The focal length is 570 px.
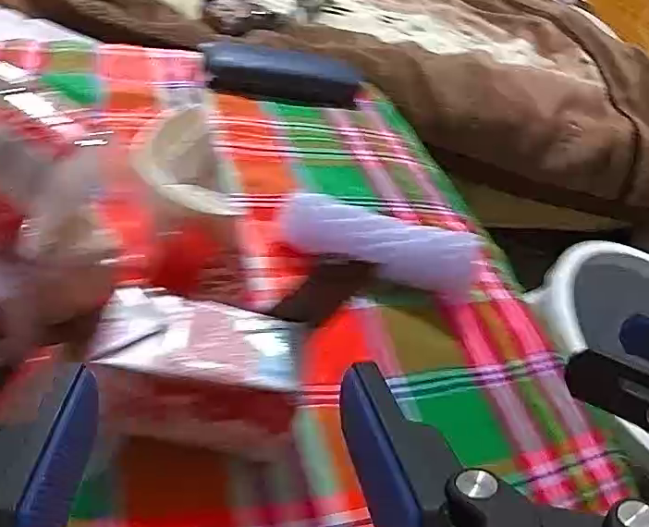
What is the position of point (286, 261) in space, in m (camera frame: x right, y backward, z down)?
(-0.021, -0.312, -0.001)

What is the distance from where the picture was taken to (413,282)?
312 millimetres

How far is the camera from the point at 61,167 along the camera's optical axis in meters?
0.173

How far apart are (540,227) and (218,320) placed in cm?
93.7

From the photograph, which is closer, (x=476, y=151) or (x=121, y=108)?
(x=121, y=108)

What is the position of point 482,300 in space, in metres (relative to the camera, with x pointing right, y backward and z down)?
(0.096, -0.334, 0.023)

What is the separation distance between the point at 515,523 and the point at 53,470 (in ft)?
0.239

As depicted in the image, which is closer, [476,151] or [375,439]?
[375,439]

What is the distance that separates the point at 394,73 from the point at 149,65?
16.20 inches

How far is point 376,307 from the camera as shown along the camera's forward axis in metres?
0.305

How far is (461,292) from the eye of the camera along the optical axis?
12.79 inches

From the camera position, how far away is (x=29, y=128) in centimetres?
17.0

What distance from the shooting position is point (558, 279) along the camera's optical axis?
37.8 cm

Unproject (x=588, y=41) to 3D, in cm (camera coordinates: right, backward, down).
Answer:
(64.1, -116.2, -49.8)

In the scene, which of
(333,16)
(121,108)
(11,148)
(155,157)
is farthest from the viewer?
(333,16)

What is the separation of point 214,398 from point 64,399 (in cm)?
9.3

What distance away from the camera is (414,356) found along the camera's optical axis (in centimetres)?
28.7

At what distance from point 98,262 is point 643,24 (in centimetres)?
176.6

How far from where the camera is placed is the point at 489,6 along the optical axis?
1388 millimetres

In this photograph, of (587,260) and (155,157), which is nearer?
(155,157)

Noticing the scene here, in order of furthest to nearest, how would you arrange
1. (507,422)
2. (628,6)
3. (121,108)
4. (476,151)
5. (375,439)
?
(628,6) > (476,151) > (121,108) > (507,422) > (375,439)

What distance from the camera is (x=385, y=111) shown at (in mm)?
515

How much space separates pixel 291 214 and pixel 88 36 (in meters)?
0.489
